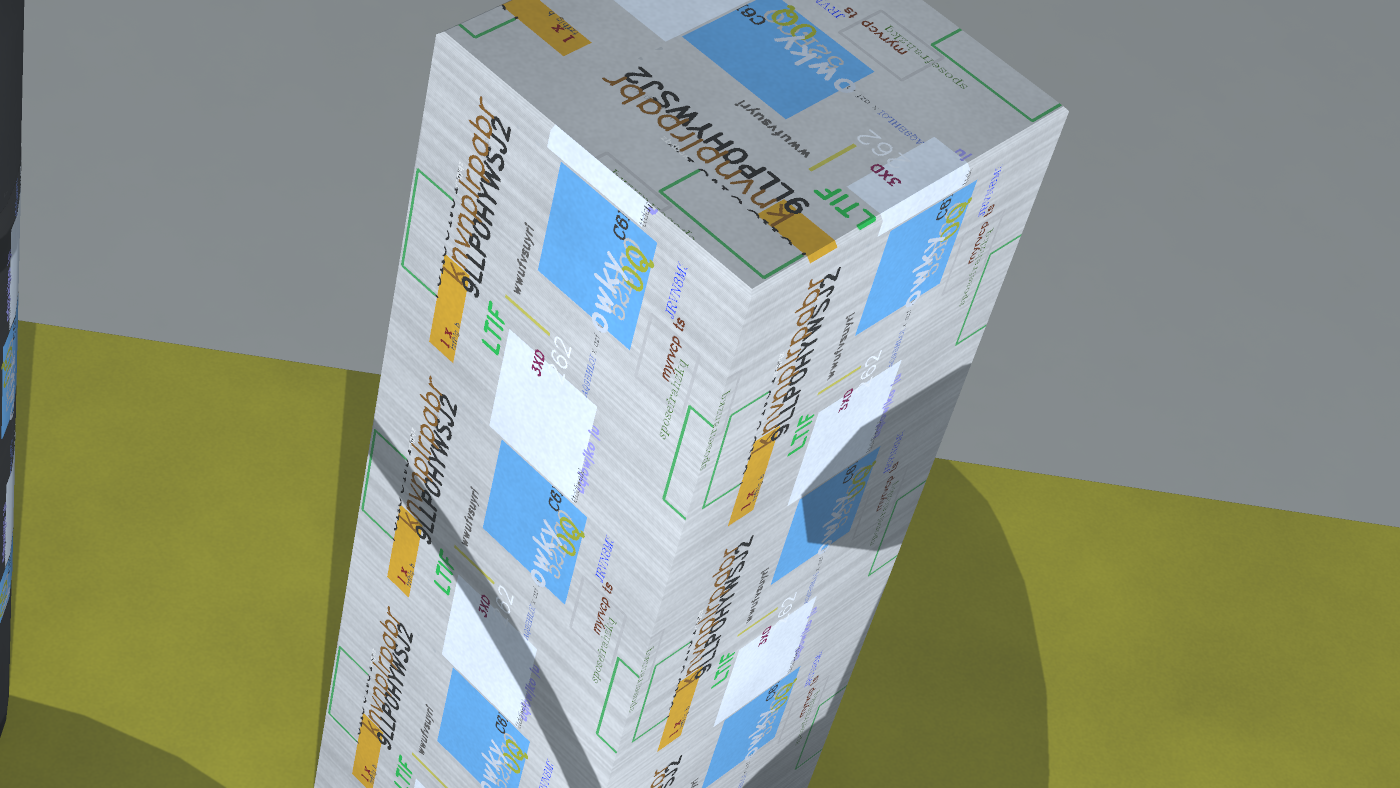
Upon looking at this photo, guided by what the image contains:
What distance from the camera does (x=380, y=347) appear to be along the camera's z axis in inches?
62.56

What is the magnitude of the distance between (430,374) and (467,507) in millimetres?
25

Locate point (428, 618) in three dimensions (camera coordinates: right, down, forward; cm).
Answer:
(-4.9, 4.0, 48.7)

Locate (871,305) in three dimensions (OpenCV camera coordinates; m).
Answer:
(0.026, -0.014, 0.417)

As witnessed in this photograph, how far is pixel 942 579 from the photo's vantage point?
626 mm

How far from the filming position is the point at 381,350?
5.208ft

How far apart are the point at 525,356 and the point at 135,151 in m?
1.280

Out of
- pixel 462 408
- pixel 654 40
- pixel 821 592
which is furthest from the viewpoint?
pixel 821 592

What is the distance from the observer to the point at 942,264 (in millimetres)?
428

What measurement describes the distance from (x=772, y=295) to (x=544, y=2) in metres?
0.065

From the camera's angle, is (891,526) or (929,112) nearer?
(929,112)

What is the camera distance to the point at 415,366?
0.453 m

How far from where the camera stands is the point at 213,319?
5.178 ft

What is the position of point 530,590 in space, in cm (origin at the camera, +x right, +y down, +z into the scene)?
(-2.9, 3.3, 45.8)

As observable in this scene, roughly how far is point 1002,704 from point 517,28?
24.7 centimetres

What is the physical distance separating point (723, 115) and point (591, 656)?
9.9 centimetres

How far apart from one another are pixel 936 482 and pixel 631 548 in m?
0.225

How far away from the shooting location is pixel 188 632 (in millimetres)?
573

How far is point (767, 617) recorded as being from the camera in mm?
473

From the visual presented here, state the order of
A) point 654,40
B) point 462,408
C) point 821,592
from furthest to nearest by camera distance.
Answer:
point 821,592
point 462,408
point 654,40

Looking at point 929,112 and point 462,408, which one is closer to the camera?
point 929,112

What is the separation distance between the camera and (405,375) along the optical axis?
457 millimetres

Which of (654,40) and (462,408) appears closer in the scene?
(654,40)
